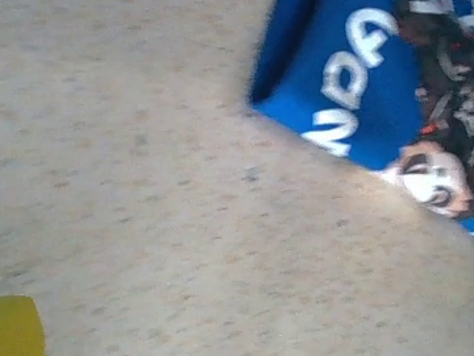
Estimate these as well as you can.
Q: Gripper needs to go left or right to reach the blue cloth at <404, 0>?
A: From what I can see, right.
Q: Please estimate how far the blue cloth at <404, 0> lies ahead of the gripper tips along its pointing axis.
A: About 24.3 cm, forward only.
